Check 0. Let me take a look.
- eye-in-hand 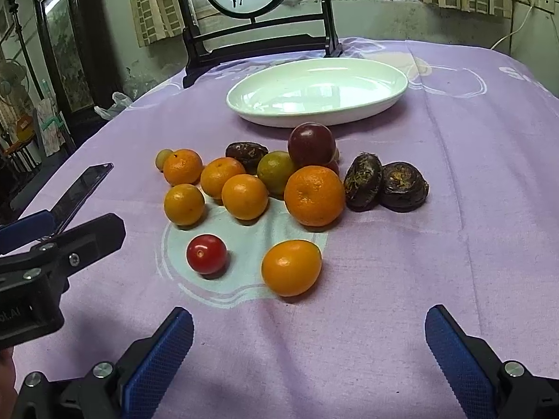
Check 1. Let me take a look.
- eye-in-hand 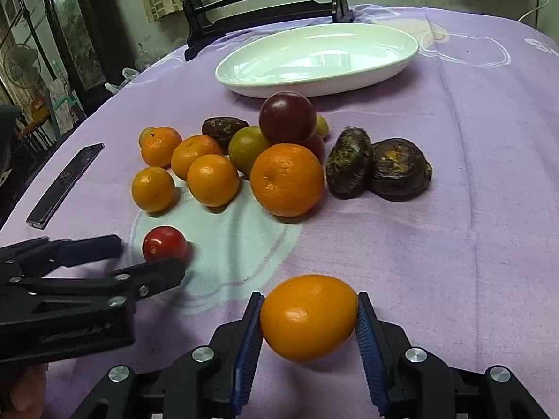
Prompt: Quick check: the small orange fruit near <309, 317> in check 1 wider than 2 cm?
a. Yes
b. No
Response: a.

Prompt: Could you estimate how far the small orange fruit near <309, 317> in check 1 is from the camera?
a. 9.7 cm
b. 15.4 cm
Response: a.

